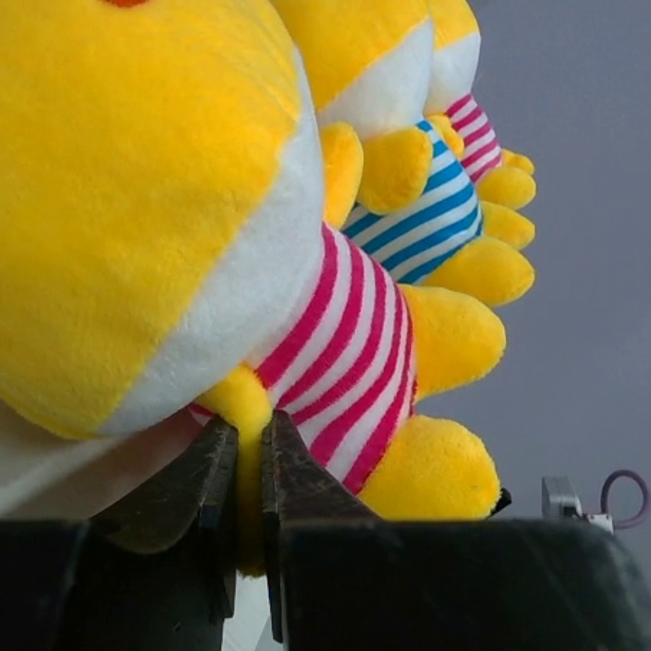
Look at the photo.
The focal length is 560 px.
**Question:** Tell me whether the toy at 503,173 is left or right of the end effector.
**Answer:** right

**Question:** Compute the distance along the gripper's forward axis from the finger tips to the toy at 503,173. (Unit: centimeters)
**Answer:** 24.0

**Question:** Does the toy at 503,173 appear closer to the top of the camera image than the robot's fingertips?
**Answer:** yes

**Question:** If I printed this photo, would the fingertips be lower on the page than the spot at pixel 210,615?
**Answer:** no

